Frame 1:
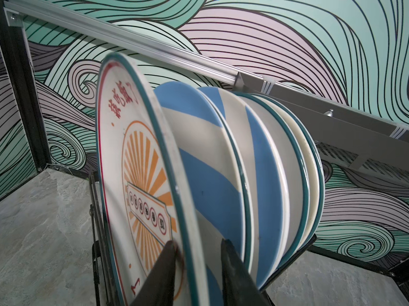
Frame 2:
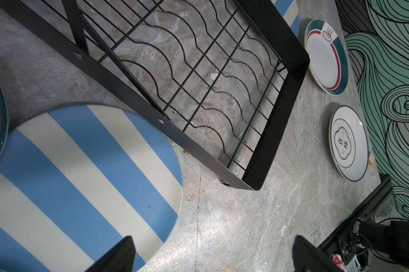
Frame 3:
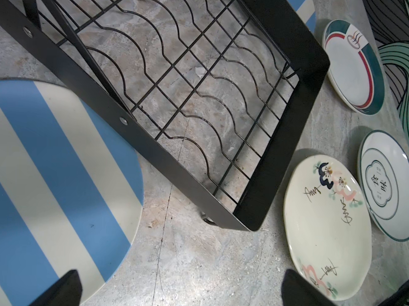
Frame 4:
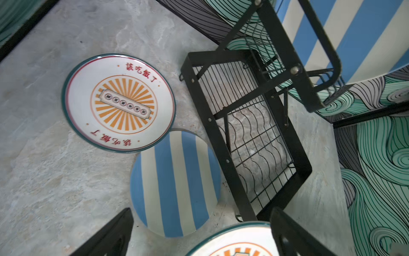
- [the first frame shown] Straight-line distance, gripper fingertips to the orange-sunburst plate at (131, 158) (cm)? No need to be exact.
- 9 centimetres.
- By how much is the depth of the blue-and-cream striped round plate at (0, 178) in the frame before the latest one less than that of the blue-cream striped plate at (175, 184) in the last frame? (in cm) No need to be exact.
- 13 centimetres.
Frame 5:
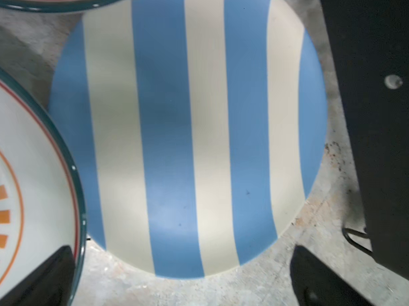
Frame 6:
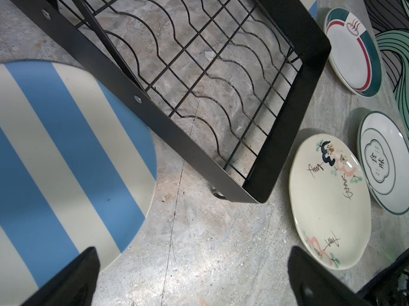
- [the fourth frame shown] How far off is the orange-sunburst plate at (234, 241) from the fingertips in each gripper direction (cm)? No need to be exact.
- 4 centimetres right, 8 centimetres down and 3 centimetres forward.
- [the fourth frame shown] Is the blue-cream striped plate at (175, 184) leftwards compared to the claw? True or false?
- True.
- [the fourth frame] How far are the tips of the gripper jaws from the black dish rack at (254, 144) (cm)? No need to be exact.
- 36 centimetres.
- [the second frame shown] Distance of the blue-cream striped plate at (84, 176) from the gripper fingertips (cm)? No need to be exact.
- 18 centimetres.
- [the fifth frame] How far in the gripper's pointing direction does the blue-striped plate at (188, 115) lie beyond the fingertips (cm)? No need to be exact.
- 8 centimetres.
